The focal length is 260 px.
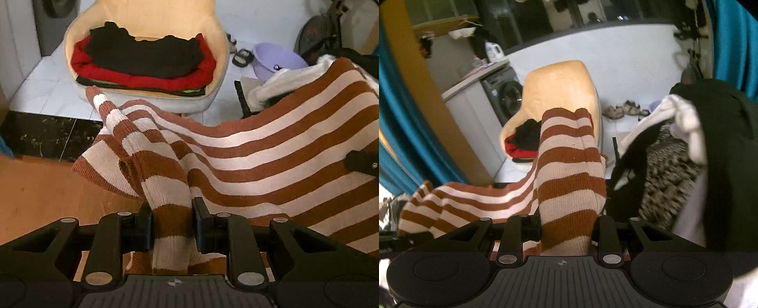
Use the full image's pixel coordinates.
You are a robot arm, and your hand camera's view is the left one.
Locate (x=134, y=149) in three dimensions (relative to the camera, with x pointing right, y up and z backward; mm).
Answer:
(-31, 3, -146)

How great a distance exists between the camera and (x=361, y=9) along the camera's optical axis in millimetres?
1431

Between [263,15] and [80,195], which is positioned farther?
[263,15]

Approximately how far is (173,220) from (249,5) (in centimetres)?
213.9

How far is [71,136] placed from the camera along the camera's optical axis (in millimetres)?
1177

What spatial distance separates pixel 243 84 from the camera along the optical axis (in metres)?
0.816

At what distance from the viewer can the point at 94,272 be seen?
63mm

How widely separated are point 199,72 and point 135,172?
695 millimetres

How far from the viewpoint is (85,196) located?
39.92 inches

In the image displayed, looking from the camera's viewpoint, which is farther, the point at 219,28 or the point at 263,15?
the point at 263,15

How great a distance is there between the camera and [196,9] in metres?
0.916

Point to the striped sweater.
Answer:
(295,155)

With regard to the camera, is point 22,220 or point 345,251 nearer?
point 345,251

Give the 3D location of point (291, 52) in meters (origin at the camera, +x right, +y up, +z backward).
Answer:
(0.773, 0.751, -1.767)

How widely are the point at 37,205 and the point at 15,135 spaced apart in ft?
1.422

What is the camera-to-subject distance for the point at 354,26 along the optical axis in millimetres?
1551

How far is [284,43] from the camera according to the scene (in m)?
2.043

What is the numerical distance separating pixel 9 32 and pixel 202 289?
1561 millimetres
